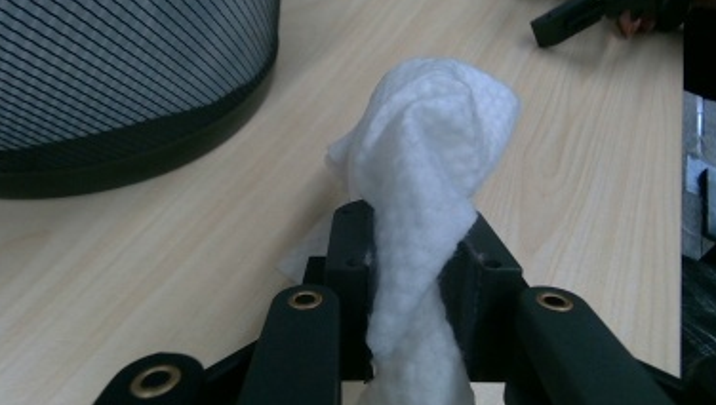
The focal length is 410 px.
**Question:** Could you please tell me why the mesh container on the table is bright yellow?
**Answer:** The mesh container is actually black, not bright yellow.

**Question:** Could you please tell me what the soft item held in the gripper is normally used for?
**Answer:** It is normally used for wiping or cleaning things.

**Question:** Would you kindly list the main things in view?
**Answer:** A crumpled white tissue or wipe, black gripper jaws, a black mesh container and a light wooden tabletop.

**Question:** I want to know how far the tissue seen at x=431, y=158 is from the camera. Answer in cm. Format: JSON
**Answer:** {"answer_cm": 9.2}

